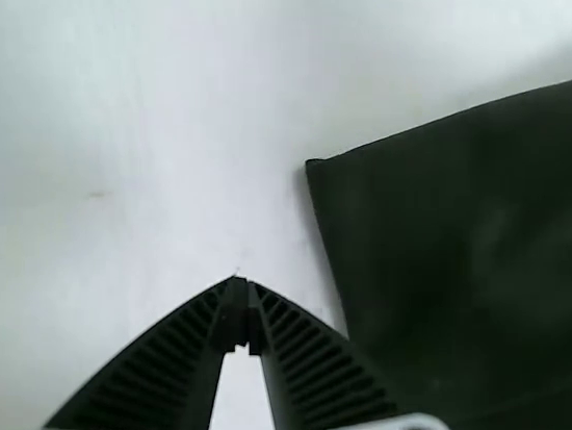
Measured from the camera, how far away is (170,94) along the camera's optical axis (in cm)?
20.9

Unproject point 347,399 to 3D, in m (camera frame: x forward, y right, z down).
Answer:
(0.086, 0.011, 0.034)

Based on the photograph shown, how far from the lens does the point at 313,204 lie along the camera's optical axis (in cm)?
20.7

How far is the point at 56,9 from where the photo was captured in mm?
208

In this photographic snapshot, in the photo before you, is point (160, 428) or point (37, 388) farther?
point (37, 388)

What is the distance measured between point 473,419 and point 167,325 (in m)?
0.161

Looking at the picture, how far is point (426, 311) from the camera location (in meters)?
0.207

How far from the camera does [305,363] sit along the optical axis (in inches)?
3.77

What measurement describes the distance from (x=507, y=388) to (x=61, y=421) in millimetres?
188

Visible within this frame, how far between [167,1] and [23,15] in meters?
0.066

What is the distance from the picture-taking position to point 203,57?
0.681 feet

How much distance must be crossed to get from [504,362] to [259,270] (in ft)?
0.373

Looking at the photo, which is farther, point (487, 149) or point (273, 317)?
point (487, 149)

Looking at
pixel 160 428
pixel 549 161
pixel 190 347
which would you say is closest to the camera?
pixel 160 428

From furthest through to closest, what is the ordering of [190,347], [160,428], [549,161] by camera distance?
1. [549,161]
2. [190,347]
3. [160,428]

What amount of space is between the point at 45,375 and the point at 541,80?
0.263 metres

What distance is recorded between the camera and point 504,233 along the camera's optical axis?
0.201 meters

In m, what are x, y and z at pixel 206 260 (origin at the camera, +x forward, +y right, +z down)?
(0.216, -0.037, 0.021)

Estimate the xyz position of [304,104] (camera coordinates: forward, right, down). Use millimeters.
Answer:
(207, 8, -48)

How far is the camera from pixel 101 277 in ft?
0.720

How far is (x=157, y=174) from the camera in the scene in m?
0.213

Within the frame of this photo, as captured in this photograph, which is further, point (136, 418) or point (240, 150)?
point (240, 150)

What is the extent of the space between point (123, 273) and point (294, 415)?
15.6 cm
